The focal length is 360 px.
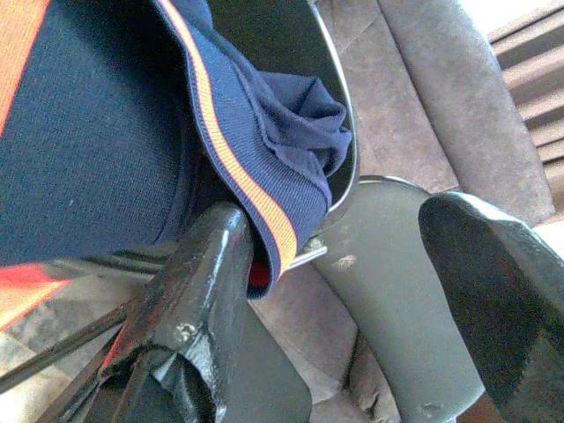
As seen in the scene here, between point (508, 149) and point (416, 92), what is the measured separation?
0.311 meters

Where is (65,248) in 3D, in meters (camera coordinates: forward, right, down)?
(0.091, -0.055, 0.010)

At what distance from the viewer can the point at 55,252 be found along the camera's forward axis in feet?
0.292

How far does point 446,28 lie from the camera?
0.885 meters

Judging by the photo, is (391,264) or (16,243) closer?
(16,243)

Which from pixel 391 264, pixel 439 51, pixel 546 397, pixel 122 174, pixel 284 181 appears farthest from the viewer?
pixel 439 51

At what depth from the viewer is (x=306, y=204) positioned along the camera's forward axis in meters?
0.120

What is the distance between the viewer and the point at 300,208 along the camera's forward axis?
117 mm

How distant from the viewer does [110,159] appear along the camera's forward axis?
9.0 cm

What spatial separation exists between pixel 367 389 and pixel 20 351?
2.218 feet

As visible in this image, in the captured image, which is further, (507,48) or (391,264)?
(507,48)

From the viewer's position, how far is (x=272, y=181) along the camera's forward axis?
0.353ft

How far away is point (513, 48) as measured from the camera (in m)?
1.058

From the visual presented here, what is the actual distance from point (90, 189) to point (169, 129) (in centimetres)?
2.7

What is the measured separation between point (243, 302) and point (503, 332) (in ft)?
0.177

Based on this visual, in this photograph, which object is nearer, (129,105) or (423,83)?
(129,105)

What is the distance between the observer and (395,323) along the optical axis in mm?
507

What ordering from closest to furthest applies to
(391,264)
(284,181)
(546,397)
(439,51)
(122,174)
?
1. (546,397)
2. (122,174)
3. (284,181)
4. (391,264)
5. (439,51)

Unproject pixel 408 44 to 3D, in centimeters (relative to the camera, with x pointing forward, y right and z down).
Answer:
(90.0, 32.0, -41.5)

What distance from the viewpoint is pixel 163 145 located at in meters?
0.099

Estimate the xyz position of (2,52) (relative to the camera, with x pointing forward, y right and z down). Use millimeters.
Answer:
(72, -56, -31)

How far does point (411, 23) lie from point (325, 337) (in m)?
0.784

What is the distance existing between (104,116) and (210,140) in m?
0.026
